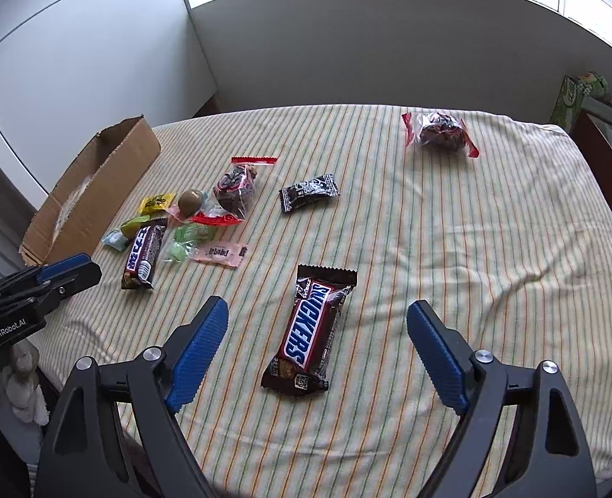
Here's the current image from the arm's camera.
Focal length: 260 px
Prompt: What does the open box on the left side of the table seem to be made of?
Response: It seems to be made of brown cardboard.

Prompt: Could you work out the distance between the surface at [236, 378] and the striped tablecloth at [463, 260], in inches?
Response: My estimate is 7.0 inches.

Prompt: What distance is there between the surface at [464, 237] and the surface at [285, 300], in inches?
Response: They're about 5.6 inches apart.

Prompt: the striped tablecloth at [463, 260] or the surface at [473, 85] nearer to camera
Response: The striped tablecloth at [463, 260] sits closer.

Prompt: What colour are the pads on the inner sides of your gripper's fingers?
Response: Blue.

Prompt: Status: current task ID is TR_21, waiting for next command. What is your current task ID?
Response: My current task ID is TR_21.

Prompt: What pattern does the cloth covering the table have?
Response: The cloth has thin coloured stripes on a pale background.

